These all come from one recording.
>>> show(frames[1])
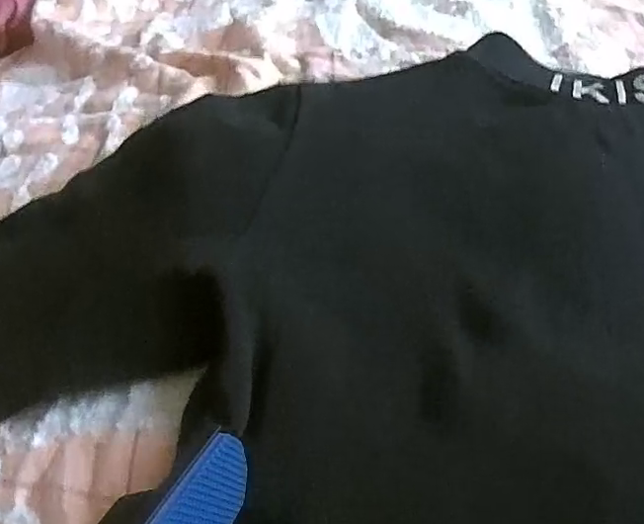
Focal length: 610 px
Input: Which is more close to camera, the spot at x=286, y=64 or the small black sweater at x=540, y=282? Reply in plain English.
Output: the small black sweater at x=540, y=282
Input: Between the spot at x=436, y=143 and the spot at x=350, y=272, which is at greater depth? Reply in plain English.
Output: The spot at x=436, y=143 sits farther back.
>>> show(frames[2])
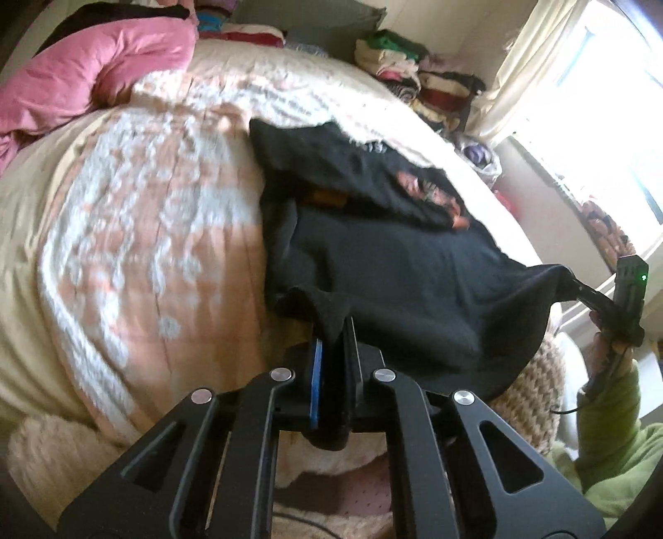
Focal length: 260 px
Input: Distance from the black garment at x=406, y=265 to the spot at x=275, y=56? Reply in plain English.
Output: Looks like 1.270 meters.
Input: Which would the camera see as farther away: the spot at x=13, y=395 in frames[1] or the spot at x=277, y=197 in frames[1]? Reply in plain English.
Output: The spot at x=277, y=197 in frames[1] is more distant.
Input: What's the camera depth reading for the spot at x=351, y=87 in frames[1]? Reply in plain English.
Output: About 0.340 meters.
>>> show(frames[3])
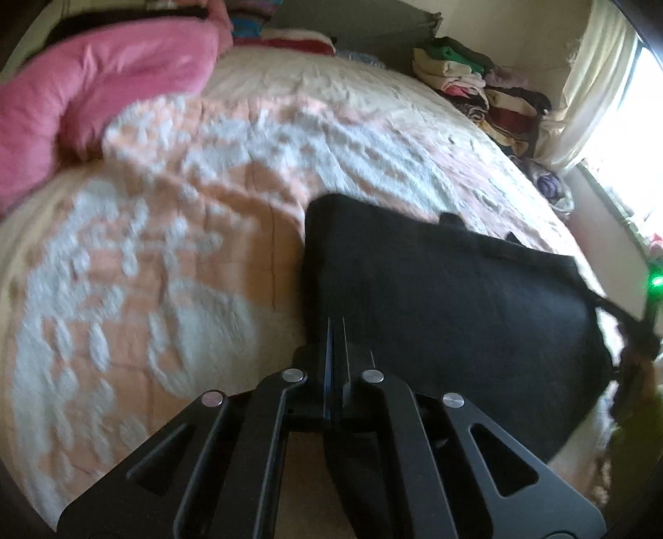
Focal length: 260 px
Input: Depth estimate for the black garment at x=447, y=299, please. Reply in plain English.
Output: I'd say 0.161 meters.
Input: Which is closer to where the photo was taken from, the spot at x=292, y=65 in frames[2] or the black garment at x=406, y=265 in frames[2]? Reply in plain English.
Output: The black garment at x=406, y=265 in frames[2], by the look of it.
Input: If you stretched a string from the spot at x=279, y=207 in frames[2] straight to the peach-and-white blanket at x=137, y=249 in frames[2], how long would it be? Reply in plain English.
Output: 0.137 meters
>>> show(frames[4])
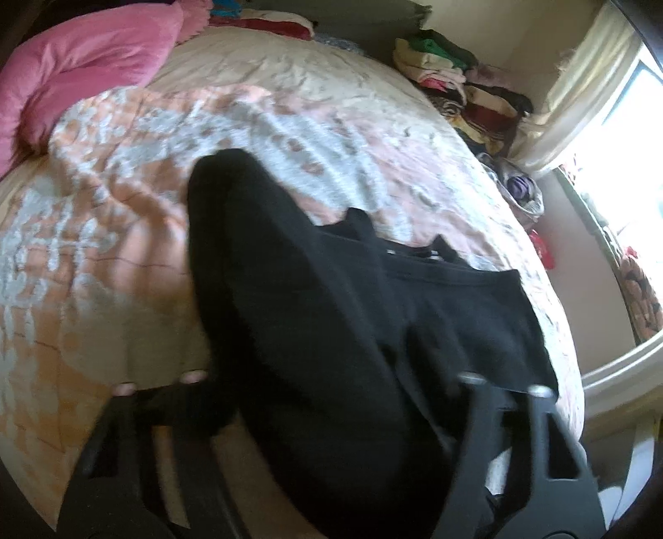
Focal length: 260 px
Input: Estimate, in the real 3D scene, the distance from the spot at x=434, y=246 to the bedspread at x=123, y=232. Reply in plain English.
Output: roughly 0.312 meters
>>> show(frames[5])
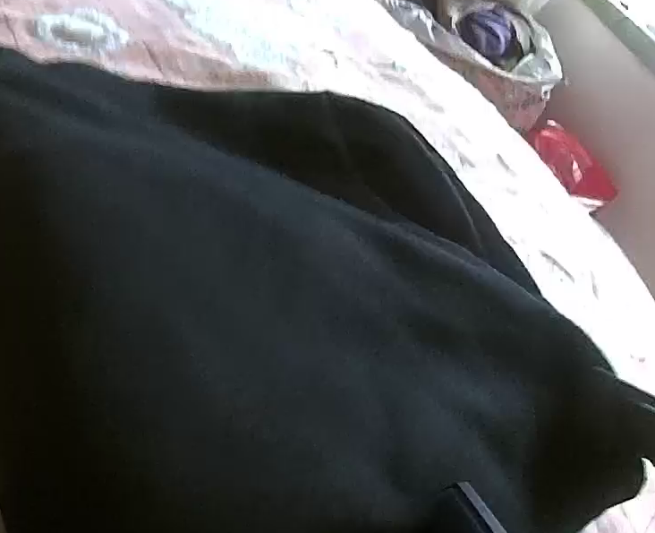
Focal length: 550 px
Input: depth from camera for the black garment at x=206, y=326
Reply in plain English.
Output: Maybe 0.123 meters.
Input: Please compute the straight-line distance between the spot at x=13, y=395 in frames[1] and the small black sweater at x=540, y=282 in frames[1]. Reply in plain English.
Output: ~0.231 meters
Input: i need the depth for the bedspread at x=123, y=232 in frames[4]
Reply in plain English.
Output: Maybe 0.150 meters.
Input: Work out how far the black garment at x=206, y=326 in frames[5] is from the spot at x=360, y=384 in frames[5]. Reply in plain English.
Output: Looks like 0.041 meters.
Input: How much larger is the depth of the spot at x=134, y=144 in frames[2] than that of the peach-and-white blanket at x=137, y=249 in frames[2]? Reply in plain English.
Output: About 0.068 meters.
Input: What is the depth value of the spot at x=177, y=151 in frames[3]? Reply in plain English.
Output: Close to 0.229 meters.
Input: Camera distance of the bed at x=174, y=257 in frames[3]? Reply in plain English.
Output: 0.148 meters from the camera.
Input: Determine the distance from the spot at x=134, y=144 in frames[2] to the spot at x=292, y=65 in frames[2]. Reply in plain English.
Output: ~0.966 meters
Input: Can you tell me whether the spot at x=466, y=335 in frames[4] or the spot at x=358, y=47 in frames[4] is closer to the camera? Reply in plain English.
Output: The spot at x=466, y=335 in frames[4] is closer.
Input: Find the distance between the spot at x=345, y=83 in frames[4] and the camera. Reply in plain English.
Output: The spot at x=345, y=83 in frames[4] sits about 0.633 meters away.
